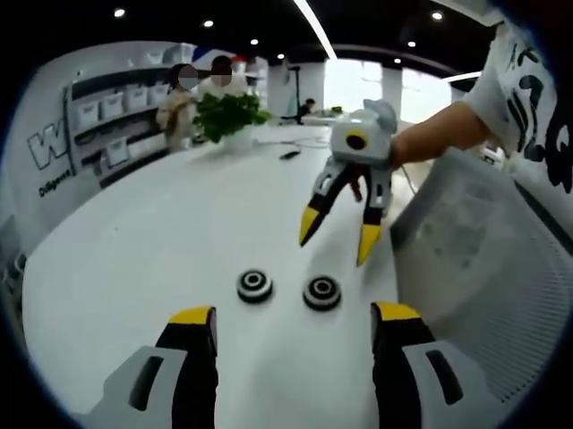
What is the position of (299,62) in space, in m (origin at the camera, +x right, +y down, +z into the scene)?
(0.217, -4.109, 3.704)

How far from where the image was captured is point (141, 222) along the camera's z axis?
13.76 inches

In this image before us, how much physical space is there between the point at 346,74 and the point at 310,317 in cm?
509.9

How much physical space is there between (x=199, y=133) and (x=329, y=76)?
4.242 metres

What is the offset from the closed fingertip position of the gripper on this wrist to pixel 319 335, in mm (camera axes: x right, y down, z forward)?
(25, 62, 53)

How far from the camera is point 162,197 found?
45.9 centimetres

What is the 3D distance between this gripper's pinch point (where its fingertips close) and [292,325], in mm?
84

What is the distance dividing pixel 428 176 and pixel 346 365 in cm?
30.8

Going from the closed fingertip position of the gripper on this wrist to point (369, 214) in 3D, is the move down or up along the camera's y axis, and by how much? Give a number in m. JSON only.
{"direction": "up", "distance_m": 0.065}

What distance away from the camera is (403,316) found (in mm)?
80

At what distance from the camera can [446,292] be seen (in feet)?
0.583

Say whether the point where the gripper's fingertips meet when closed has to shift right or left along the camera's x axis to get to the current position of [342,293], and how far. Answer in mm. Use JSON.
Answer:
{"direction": "right", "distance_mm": 59}

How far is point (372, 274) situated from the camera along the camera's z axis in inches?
9.22

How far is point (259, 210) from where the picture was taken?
1.240 ft

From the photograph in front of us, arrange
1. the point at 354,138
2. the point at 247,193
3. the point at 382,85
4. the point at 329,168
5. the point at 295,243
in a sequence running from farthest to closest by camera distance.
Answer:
the point at 382,85, the point at 247,193, the point at 295,243, the point at 329,168, the point at 354,138

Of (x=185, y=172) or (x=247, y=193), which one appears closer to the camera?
(x=247, y=193)

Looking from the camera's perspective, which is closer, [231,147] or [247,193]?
[247,193]

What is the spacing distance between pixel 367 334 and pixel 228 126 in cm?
83.0

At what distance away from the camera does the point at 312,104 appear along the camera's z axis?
3.976m

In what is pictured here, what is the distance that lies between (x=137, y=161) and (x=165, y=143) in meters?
0.475

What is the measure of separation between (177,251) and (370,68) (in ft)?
17.008

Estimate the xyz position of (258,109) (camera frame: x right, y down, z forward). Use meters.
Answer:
(-0.147, -0.492, 0.741)

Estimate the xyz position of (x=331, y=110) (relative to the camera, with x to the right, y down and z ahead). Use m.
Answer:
(0.821, -2.211, 3.340)

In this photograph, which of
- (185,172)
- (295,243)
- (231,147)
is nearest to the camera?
(295,243)

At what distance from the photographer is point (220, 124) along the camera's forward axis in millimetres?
699

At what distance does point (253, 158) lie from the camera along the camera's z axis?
708 millimetres
